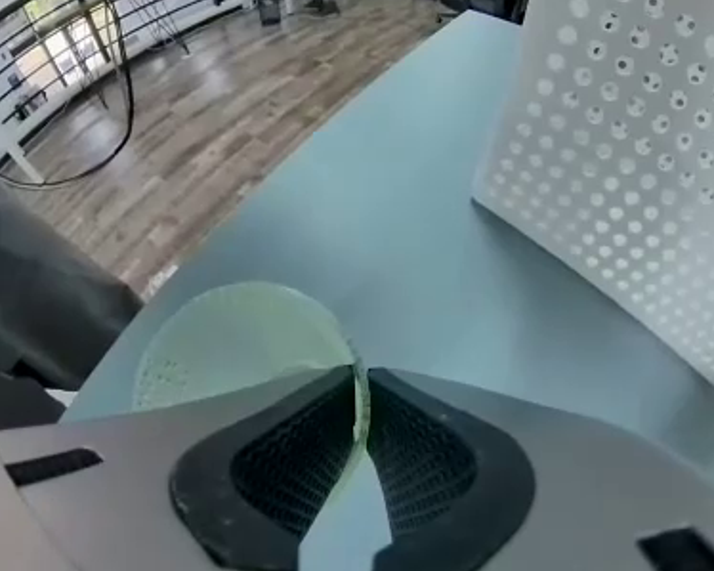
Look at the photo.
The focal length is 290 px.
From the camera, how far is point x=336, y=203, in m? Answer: About 0.237 metres.
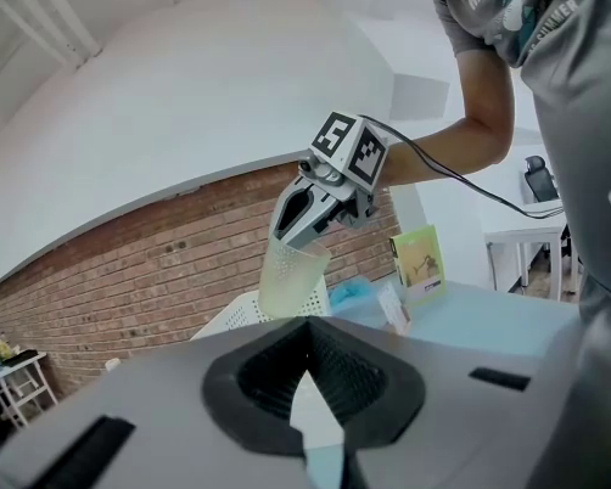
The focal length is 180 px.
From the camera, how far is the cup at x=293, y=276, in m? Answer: About 0.228 metres.
